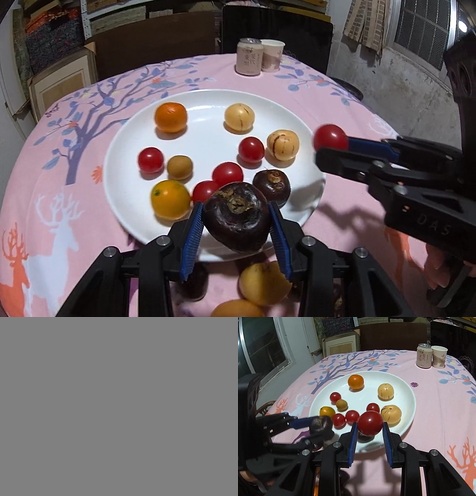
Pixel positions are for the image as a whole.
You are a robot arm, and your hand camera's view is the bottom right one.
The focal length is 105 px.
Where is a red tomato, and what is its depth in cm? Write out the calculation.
Pixel: (370, 425)
Opposite edges: (364, 435), (376, 411)
Span in the image = √((376 − 364)² + (435 − 411)²) = 27 px
Real span ≈ 3.0 cm
Depth = focal length × real span ÷ span in the image = 105 × 3.0 ÷ 27 = 11.7 cm
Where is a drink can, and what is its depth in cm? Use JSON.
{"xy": [424, 355], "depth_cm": 33.9}
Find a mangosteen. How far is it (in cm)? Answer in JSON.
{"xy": [322, 423], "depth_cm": 15.0}
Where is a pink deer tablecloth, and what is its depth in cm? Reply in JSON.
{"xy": [447, 419], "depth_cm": 19.4}
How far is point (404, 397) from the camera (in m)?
0.249
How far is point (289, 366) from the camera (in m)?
1.041
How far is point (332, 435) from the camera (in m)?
0.148
